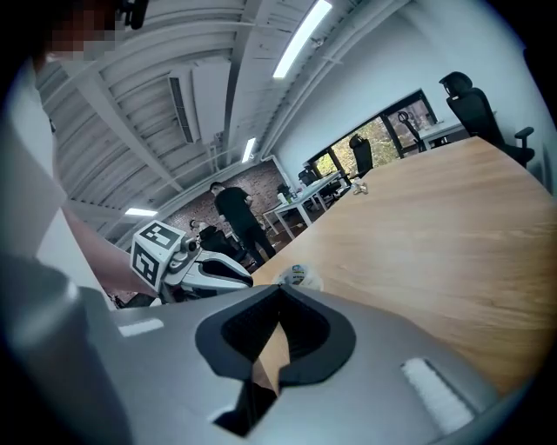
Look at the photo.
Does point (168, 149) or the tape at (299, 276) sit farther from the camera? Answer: point (168, 149)
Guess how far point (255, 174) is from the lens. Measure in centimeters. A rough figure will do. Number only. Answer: 464
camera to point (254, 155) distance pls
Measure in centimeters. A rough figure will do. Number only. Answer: 439
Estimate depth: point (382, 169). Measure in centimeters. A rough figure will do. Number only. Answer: 71
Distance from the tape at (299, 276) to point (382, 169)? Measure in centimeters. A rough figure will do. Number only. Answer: 89
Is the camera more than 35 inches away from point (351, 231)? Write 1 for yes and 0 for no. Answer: 0
